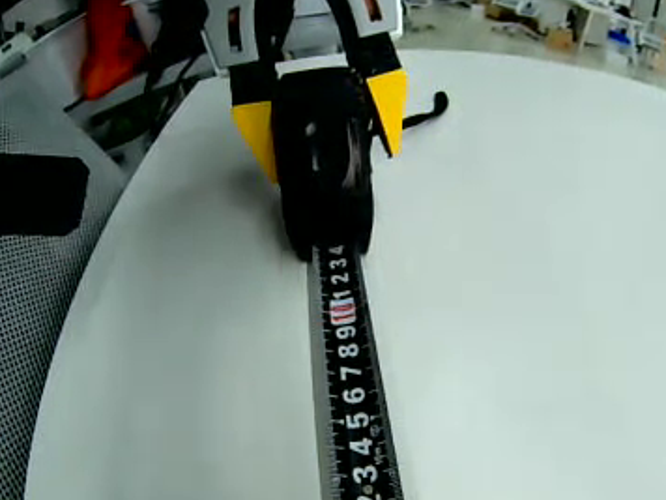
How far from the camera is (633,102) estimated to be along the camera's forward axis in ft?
1.270

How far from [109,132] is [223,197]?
1440 millimetres

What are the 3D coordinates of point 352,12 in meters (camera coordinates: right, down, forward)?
(0.006, -0.127, 0.183)

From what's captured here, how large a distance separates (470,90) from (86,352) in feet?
1.297

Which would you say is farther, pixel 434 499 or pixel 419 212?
pixel 419 212

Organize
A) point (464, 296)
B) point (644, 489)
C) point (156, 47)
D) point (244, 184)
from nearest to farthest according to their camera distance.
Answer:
1. point (644, 489)
2. point (464, 296)
3. point (244, 184)
4. point (156, 47)

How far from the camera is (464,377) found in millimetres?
151

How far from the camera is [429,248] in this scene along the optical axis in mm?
208

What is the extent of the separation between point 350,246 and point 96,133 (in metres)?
1.616

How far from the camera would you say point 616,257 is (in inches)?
7.50

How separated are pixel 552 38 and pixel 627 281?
4104 millimetres

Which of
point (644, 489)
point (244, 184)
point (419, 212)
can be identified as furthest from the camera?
point (244, 184)

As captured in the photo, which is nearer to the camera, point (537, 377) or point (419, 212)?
point (537, 377)

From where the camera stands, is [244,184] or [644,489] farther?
[244,184]

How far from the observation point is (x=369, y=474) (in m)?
0.115

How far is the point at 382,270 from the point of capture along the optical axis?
0.200 meters

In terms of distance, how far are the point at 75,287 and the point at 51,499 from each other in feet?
0.555

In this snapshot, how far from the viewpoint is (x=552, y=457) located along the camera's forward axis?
0.119 meters

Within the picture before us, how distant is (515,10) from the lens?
10.761 feet

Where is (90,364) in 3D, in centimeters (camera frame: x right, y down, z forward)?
(-13.3, 5.3, 18.0)

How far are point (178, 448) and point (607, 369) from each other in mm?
193

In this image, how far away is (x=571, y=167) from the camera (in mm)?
259

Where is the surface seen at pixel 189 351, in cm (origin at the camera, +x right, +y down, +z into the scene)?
(-7.0, 4.5, 17.8)
